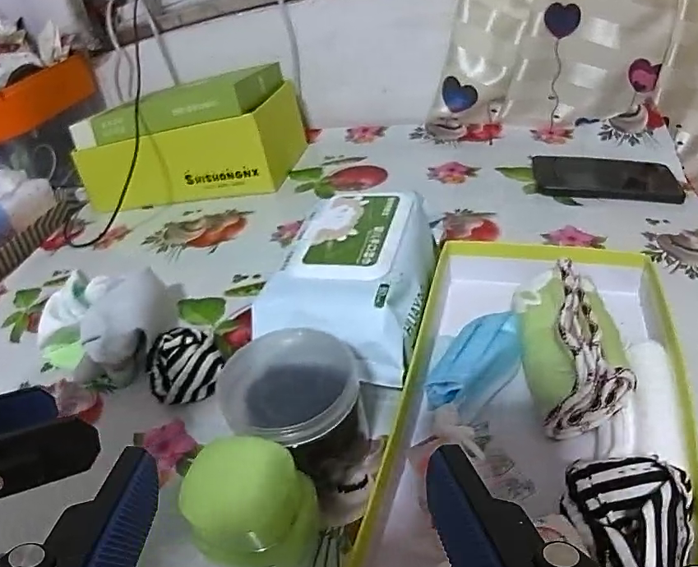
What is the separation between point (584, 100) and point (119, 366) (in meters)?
0.576

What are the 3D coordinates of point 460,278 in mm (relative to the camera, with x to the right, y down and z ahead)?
(83, -5, 369)

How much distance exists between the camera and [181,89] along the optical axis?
548mm

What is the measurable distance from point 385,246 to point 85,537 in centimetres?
25.6

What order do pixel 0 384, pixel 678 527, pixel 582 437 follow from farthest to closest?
pixel 0 384, pixel 582 437, pixel 678 527

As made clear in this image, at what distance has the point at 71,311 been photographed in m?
0.360

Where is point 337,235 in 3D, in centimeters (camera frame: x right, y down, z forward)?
(-0.7, -3.1, 32.7)

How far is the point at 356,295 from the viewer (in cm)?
28.5

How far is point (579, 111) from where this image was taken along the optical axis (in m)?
0.561

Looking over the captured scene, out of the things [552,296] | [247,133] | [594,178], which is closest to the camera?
[552,296]

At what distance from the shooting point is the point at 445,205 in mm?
477

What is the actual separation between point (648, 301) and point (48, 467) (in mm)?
347

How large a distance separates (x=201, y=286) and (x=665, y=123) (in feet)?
1.871

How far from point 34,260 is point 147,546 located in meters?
0.455

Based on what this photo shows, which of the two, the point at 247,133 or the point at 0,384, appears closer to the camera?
the point at 0,384

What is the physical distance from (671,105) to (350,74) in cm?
41.9

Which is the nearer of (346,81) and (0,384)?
(0,384)

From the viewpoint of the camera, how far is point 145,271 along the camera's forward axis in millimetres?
370

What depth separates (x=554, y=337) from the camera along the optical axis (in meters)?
0.269

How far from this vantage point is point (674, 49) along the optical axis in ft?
1.445

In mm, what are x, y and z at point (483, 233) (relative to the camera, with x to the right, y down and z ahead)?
(117, -44, 428)

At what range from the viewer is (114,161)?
565 millimetres

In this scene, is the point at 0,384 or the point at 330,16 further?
the point at 330,16
